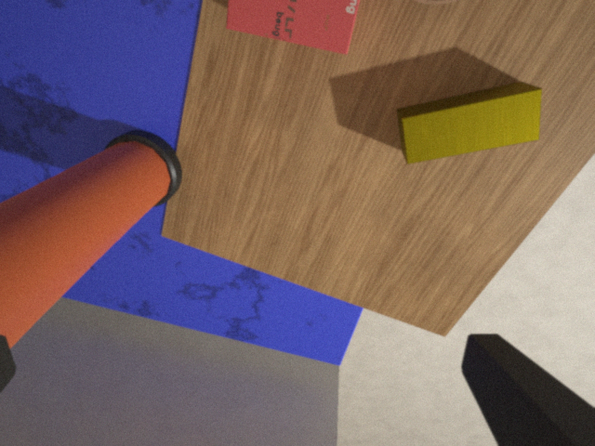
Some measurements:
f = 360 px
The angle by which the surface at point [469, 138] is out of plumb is 90°.
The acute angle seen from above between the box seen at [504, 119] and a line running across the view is 14°.
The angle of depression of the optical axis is 60°.
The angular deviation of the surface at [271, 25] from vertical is 90°.
